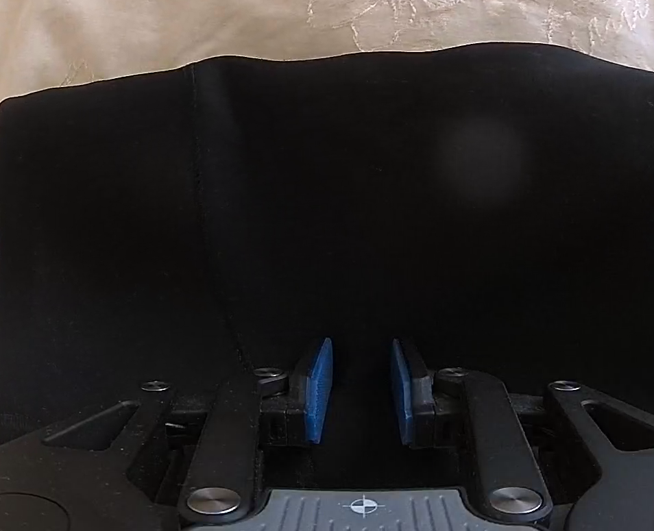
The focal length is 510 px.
**Question:** Is distance camera to point column 530, row 46 smaller than 2.4 inches? Answer yes or no.
**Answer:** no

**Question:** What's the distance to the black pants at column 437, row 222 from the camera position?
**Answer:** about 5.4 inches

**Question:** How far is point column 64, row 266 from where the picture was taken?
**Answer:** about 5.7 inches

**Question:** From the camera, how far is point column 491, row 83?
**Answer:** about 5.4 inches

**Question:** What is the depth value of point column 548, row 254?
**Answer:** about 5.3 inches

**Question:** What's the depth to point column 469, row 261?
**Answer:** about 5.4 inches

**Question:** Could you estimate how far point column 405, row 177 is from the camera?
**Answer:** about 5.5 inches

**Question:** Can you tell how far point column 63, row 233 is from the camera?
**Answer:** about 5.7 inches

